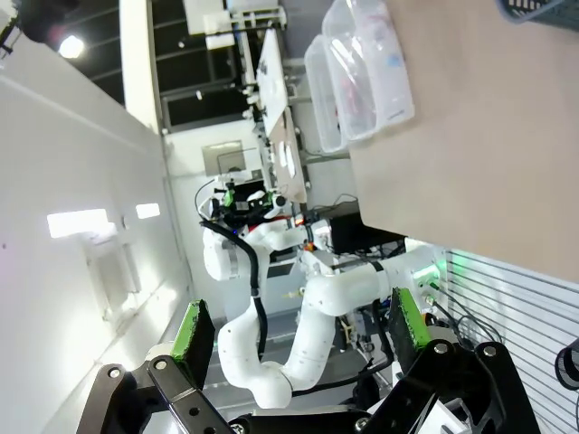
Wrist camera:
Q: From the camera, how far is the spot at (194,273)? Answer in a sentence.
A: The depth of the spot at (194,273) is 6.248 meters.
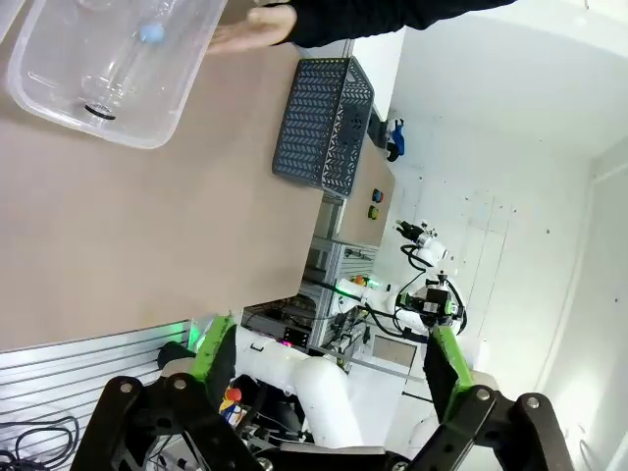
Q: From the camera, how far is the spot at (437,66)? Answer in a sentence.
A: The depth of the spot at (437,66) is 2.508 meters.
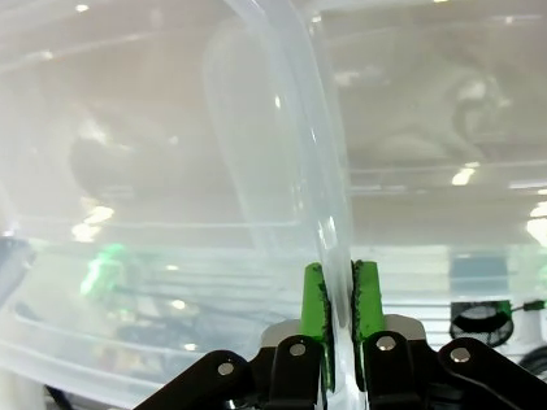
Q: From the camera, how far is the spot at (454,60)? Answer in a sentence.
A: The depth of the spot at (454,60) is 0.308 meters.
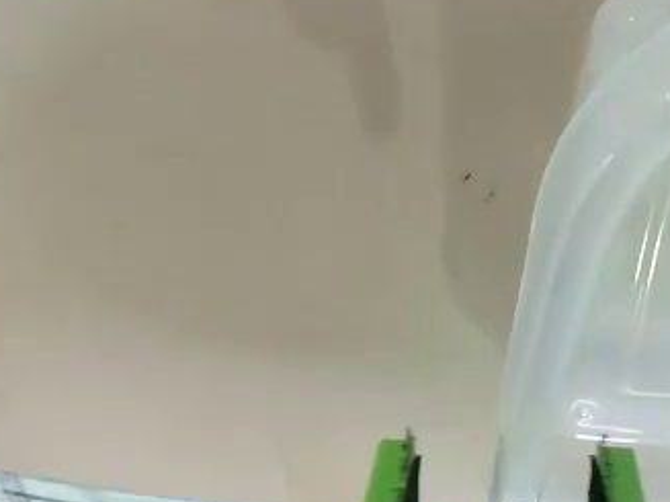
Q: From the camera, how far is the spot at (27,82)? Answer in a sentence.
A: The depth of the spot at (27,82) is 0.193 meters.
